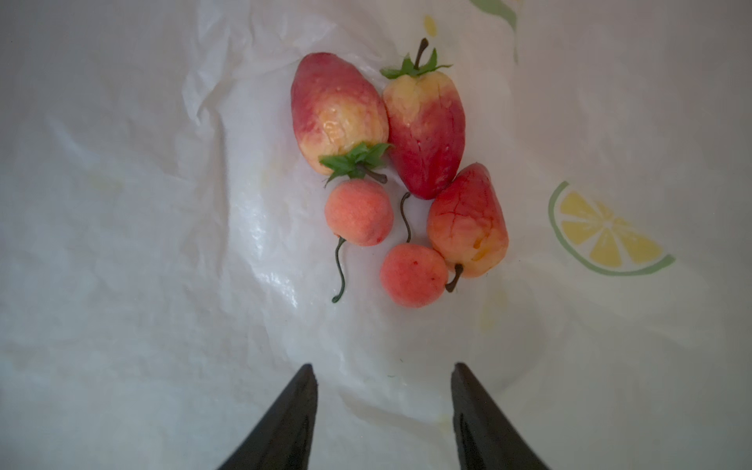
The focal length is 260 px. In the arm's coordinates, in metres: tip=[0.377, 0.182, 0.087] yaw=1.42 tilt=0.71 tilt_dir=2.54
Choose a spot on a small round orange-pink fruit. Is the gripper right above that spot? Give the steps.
Small round orange-pink fruit: at (413, 268)
Where the gripper would land: (338, 334)
Gap right in the picture: about 0.034 m
Gap up in the picture: about 0.037 m
Picture right, in the arm's axes = (cos(yaw), sin(yaw)) = (cos(1.42), sin(1.42)) = (0.150, 0.989)
Picture up, in the arm's axes = (-sin(yaw), cos(yaw)) = (-0.989, 0.150)
Move = gap right * picture right + gap up * picture up = 0.034 * (0.150, 0.989) + 0.037 * (-0.989, 0.150) = (-0.031, 0.039) m
New position = tip + move = (0.377, 0.182) + (-0.031, 0.039) = (0.346, 0.221) m
Distance to move = sqrt((-0.031)^2 + 0.039^2) = 0.050 m
Lined up (within 0.02 m)? 0.050 >= 0.02, so no
